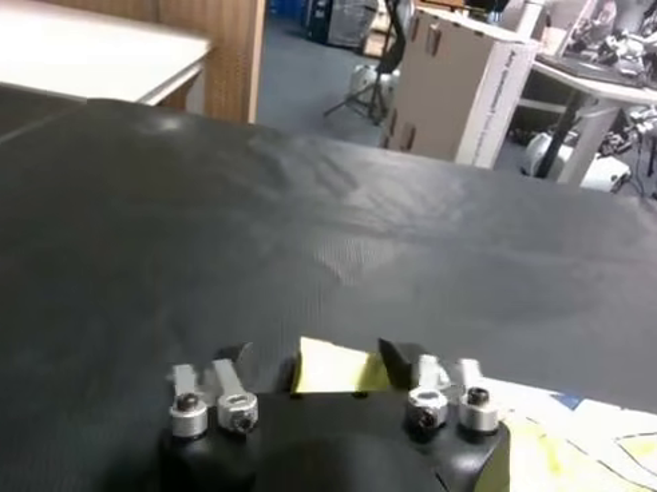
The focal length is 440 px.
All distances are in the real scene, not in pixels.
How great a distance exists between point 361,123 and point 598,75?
6.940 feet

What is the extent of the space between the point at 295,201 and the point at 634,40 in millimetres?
2689

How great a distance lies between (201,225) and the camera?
0.327m

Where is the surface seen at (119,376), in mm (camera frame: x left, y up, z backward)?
(101, -63, -206)

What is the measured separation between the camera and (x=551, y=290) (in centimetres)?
34.4

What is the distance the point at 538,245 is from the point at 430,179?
13.1 centimetres

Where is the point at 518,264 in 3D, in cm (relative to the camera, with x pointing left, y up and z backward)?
(-15.5, -1.5, -36.9)

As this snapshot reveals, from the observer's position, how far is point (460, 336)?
280mm

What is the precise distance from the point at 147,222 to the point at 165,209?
0.073 feet

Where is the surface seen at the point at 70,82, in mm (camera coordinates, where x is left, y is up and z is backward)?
(344, 218, -563)

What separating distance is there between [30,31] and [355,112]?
2.985m

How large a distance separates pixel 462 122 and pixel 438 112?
0.167 meters

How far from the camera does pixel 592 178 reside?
8.856 ft

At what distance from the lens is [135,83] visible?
627 mm

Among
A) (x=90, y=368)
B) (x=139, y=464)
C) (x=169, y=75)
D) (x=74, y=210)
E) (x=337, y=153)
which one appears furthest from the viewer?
(x=169, y=75)

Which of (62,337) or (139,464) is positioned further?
(62,337)

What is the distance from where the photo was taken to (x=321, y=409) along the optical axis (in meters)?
0.164

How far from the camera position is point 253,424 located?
0.501 feet

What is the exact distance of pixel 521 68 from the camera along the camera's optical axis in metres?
1.072

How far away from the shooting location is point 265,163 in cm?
43.9

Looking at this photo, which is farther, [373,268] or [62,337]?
[373,268]

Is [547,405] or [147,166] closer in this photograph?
[547,405]

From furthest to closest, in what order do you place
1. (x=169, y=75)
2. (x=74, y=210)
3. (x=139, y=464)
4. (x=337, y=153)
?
(x=169, y=75) > (x=337, y=153) > (x=74, y=210) > (x=139, y=464)
